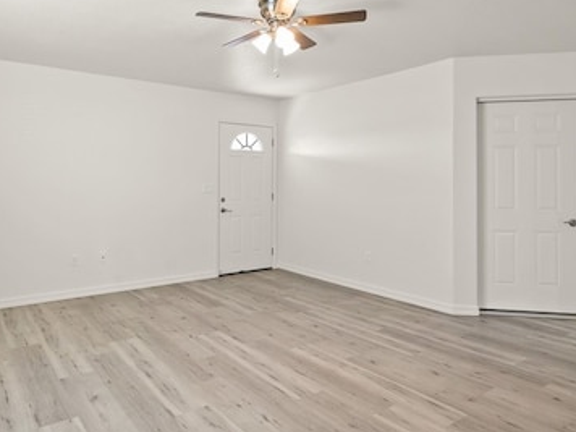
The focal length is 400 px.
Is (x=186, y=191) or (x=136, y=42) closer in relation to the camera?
(x=136, y=42)

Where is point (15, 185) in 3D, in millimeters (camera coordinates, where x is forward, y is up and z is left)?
(3903, 328, 2916)

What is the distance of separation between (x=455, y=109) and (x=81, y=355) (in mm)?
4138

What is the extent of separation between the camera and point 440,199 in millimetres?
4517

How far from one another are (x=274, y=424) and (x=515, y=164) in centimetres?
361

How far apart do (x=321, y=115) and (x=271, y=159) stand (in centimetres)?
107

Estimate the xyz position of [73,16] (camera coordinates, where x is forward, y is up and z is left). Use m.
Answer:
(2.82, 1.54, 1.66)

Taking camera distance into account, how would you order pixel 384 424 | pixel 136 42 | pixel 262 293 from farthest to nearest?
1. pixel 262 293
2. pixel 136 42
3. pixel 384 424

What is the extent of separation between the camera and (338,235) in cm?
554

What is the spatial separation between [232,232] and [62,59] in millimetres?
3141

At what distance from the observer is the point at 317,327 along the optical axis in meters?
3.87

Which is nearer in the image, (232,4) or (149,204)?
(232,4)

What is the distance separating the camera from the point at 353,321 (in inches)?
161

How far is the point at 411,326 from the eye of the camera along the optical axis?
404 cm

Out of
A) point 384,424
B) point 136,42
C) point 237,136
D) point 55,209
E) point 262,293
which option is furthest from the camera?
point 237,136

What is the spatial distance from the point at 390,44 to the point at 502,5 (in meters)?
0.95

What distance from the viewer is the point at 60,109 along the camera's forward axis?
4.14 meters

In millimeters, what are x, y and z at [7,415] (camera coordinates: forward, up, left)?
(2150, -1128, 1601)

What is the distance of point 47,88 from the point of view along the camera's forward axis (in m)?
4.03

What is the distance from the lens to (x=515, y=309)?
456 centimetres

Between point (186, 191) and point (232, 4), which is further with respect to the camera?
point (186, 191)

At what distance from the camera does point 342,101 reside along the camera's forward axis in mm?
5397

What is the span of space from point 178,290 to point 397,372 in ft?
9.19
